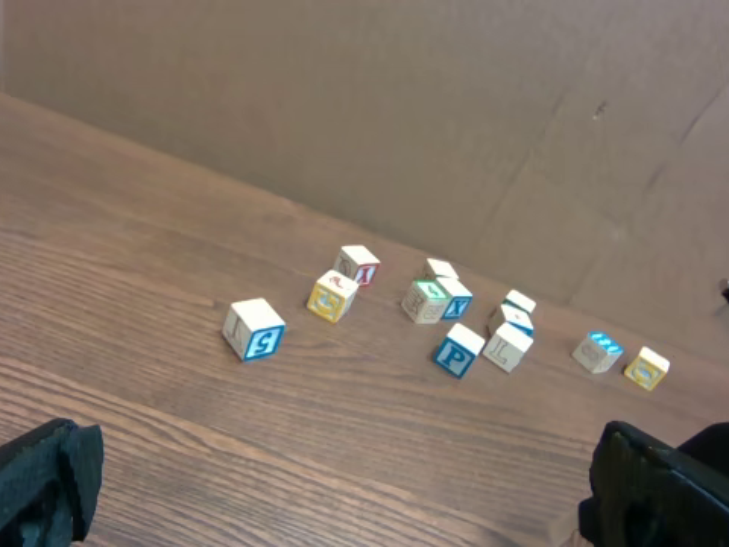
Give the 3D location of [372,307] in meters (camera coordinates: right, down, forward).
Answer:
(0.007, 0.033, 0.477)

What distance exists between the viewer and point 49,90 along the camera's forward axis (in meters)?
0.589

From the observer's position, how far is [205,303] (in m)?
0.384

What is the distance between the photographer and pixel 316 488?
0.285m

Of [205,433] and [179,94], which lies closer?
[205,433]

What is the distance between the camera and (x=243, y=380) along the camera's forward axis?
0.333 metres

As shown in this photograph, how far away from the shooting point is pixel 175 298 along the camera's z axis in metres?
0.373

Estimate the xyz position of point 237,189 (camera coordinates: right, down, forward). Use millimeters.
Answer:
(-152, -101, 580)

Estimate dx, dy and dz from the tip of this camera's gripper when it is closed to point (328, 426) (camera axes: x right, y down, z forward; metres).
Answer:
(-0.016, 0.068, 0.235)

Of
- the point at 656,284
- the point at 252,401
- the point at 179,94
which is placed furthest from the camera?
the point at 656,284

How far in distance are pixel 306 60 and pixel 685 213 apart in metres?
0.478

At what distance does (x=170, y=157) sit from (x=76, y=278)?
277 mm

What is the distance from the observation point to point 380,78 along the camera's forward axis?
21.98 inches

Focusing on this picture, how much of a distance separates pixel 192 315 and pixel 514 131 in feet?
1.359

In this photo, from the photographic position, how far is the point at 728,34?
1.696 ft

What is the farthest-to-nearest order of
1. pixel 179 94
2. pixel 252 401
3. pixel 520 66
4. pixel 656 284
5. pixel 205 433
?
1. pixel 656 284
2. pixel 179 94
3. pixel 520 66
4. pixel 252 401
5. pixel 205 433

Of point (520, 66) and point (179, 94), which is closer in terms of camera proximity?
point (520, 66)

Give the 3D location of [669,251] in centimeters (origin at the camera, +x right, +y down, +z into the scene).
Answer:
(37.2, -2.7, 63.1)

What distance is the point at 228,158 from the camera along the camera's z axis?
0.615 meters

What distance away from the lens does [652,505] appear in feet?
0.262

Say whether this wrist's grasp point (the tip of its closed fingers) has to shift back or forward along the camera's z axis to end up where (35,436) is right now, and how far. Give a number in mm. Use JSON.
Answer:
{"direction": "back", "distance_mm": 17}

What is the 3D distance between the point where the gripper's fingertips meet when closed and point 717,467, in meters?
0.159

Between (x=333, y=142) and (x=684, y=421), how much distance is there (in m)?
0.483

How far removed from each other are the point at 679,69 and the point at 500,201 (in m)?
0.220

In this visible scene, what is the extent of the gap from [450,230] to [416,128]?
13.6 cm

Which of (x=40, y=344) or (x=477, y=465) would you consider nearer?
(x=40, y=344)

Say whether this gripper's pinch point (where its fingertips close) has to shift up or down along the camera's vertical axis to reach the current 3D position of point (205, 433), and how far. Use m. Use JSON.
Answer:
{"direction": "down", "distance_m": 0.061}
